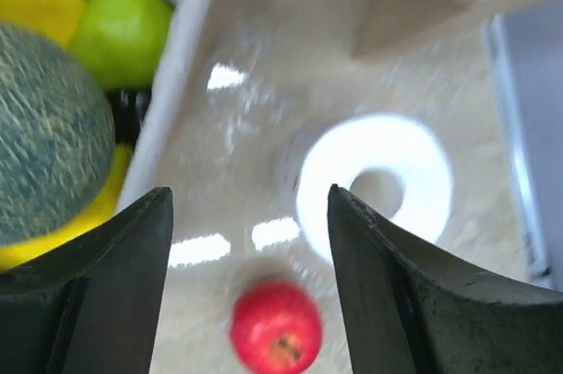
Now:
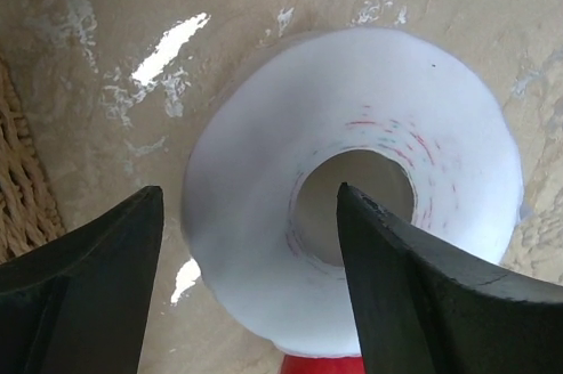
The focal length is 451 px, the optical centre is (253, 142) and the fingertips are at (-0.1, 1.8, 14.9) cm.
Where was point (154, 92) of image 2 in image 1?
[272, 103]
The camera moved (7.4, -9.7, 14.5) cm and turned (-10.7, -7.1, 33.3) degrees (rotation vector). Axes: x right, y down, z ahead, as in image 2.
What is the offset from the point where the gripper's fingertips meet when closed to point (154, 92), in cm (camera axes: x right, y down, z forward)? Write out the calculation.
Same point in image 1: (272, 103)
Lens distortion: small
With the camera's turn undone = (272, 103) rotated by (10.7, 7.1, -33.3) degrees = (277, -1)
Parallax in x = 277 − 154 = 123 px
Pixels from centre = 277 − 253 = 24 px
Depth = (focal length × move right − pixels from centre × move ahead) / parallax = (451 × 7.4 − 24 × 14.5) / 123 = (3337.4 − 348) / 123 = 2989.4 / 123 = 24.3 cm
Right of the camera = (x − centre x) × depth / focal length = (154 − 253) × 24.3 / 451 = -5.3 cm
Down from the camera = (y − centre y) × depth / focal length = (92 − 142) × 24.3 / 451 = -2.7 cm
From the fingertips = (right, down, depth) − fingertips = (-5.3, -2.7, 24.3) − (-0.1, 1.8, 14.9) = (-5.2, -4.5, 9.4) cm
Between the fingers? no
